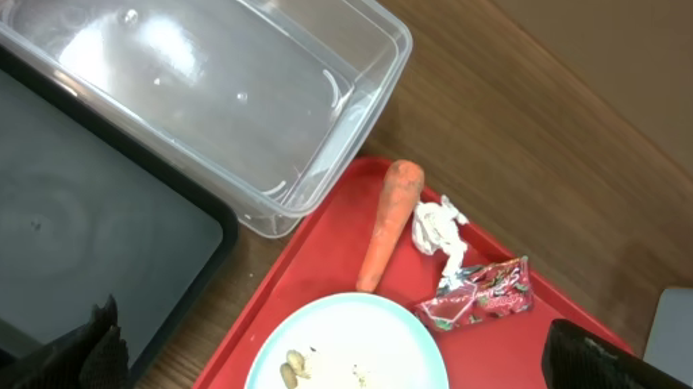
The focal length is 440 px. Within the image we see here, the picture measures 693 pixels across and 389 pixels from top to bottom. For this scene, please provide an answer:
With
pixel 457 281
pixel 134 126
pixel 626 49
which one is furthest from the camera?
pixel 626 49

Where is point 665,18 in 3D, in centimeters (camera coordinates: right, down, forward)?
(32.0, -17.7, 44.2)

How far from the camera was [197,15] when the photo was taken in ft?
1.313

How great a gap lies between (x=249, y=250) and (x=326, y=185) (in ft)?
0.384

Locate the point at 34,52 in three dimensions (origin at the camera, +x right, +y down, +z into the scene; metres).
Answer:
(-0.231, -0.105, 0.313)

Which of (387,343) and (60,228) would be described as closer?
(60,228)

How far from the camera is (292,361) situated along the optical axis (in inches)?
14.41

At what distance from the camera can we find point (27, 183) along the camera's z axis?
1.091 ft

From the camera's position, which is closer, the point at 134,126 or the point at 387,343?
the point at 134,126

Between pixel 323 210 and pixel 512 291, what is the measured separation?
0.693ft

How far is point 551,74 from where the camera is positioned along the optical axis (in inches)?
21.23

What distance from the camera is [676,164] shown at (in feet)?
1.916

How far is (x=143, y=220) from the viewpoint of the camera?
0.356 metres

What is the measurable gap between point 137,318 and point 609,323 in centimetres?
49.1

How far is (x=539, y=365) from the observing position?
45.7 cm

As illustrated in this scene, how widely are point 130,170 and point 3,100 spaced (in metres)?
0.110

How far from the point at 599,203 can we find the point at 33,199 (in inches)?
22.78

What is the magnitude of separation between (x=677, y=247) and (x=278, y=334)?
0.513 metres

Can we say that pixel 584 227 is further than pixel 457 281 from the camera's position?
Yes

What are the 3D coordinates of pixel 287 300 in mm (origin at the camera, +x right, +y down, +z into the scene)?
(-52, 92, 382)

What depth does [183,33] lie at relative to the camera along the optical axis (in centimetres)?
39.4

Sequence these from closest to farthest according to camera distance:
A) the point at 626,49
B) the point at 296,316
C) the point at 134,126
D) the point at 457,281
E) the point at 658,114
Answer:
1. the point at 134,126
2. the point at 296,316
3. the point at 457,281
4. the point at 626,49
5. the point at 658,114

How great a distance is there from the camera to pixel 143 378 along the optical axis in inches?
13.24
